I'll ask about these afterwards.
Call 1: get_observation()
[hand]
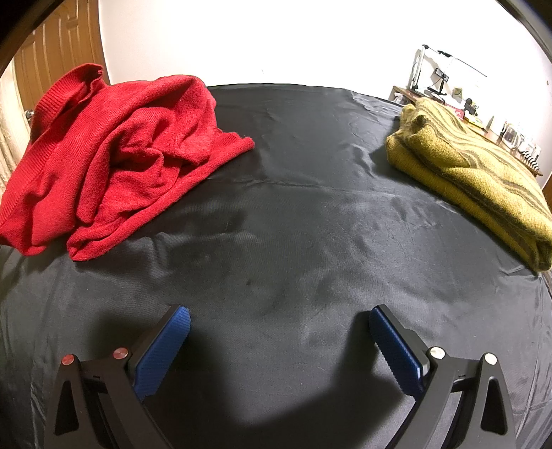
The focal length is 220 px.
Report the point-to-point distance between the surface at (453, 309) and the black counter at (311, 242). 4.4 inches
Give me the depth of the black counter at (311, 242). 5.6 inches
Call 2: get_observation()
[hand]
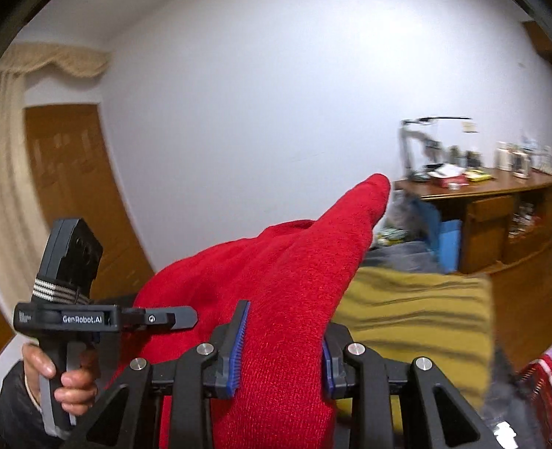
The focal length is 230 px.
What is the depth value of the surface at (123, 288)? 61.2 inches
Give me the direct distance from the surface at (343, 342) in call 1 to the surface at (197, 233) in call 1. 4.6 inches
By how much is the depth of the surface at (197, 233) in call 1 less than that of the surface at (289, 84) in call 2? 44.9 inches
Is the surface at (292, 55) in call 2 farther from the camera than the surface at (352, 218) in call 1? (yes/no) yes
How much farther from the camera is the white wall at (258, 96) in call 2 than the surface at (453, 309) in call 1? 47.9 inches
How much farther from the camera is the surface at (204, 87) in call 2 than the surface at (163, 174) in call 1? 44.9 inches
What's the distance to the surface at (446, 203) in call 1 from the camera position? 6.6 inches
